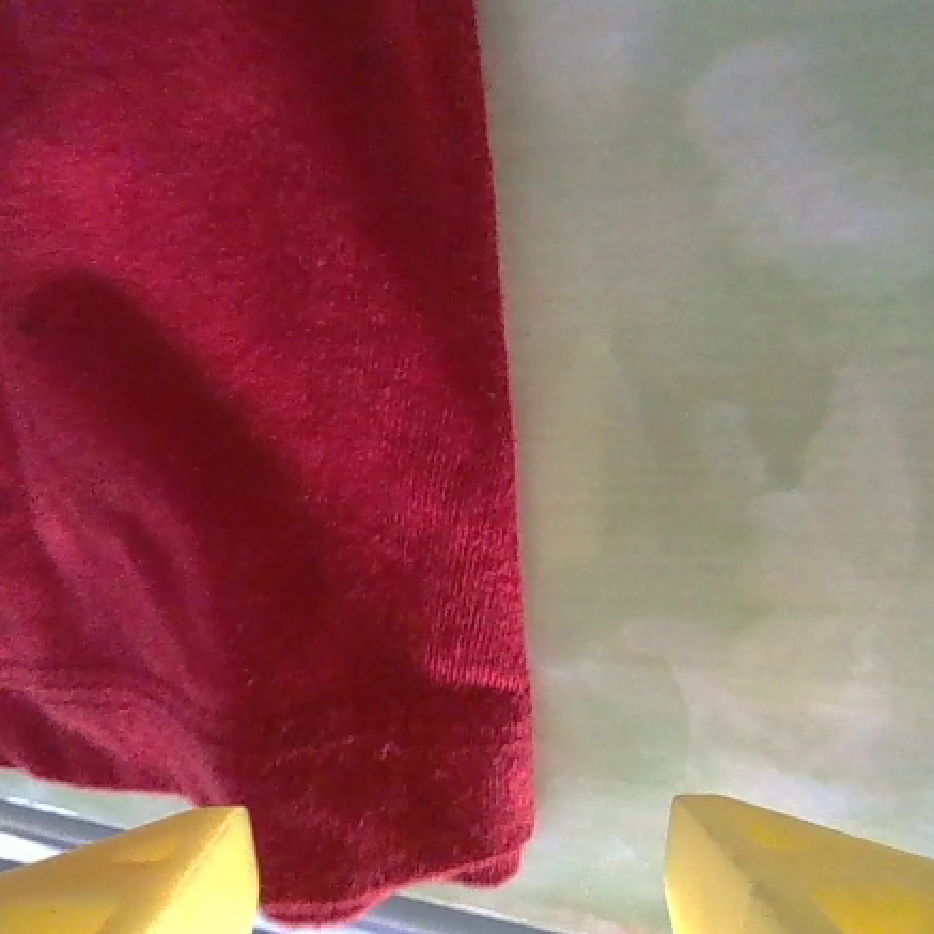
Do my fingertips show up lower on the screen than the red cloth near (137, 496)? Yes.
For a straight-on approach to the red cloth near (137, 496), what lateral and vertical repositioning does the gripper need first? Just 41 millimetres left and 30 millimetres up.
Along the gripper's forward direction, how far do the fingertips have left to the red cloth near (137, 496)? 28 millimetres in the pointing direction.
